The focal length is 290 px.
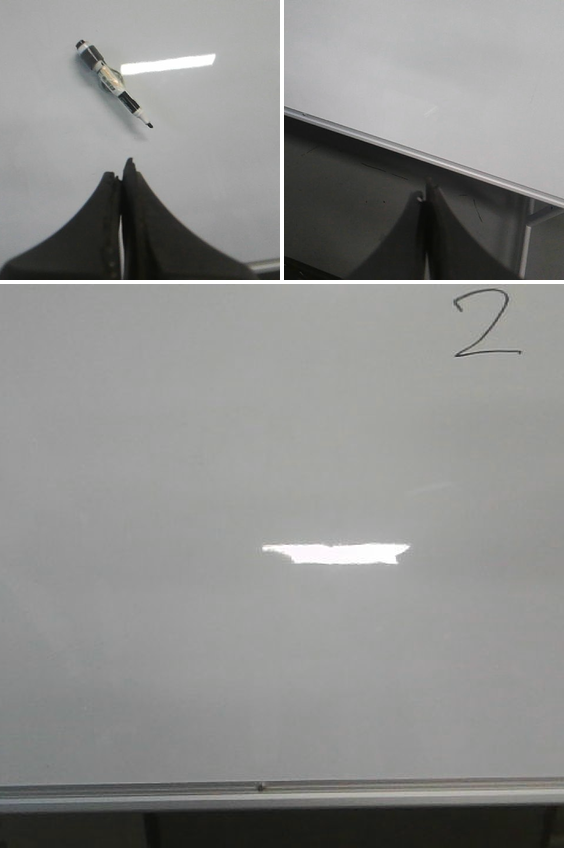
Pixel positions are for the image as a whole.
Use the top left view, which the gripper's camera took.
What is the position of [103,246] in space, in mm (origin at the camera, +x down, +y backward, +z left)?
(25, -67, 8)

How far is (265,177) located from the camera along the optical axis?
41.7 centimetres

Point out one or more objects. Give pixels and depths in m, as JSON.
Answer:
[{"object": "marker", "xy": [112, 83], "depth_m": 0.351}, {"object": "whiteboard", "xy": [7, 146], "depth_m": 0.373}]

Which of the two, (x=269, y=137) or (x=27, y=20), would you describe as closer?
(x=27, y=20)

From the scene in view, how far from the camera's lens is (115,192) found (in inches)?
4.21

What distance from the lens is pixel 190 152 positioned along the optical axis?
0.401 m

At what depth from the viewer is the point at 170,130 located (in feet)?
1.290

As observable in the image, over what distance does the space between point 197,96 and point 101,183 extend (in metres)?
0.300

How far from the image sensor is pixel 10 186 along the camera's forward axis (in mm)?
381

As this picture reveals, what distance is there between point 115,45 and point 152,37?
0.164 ft

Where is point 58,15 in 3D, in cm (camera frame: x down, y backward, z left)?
(-15.8, -35.4, 10.3)

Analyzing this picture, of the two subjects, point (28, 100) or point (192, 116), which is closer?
point (28, 100)

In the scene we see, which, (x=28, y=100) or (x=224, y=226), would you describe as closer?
(x=28, y=100)

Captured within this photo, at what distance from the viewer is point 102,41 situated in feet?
1.200

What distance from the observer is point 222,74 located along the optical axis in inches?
15.30

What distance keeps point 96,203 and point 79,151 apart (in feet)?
0.975

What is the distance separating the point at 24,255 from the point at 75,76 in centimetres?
33.2

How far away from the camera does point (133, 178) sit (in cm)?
11.1
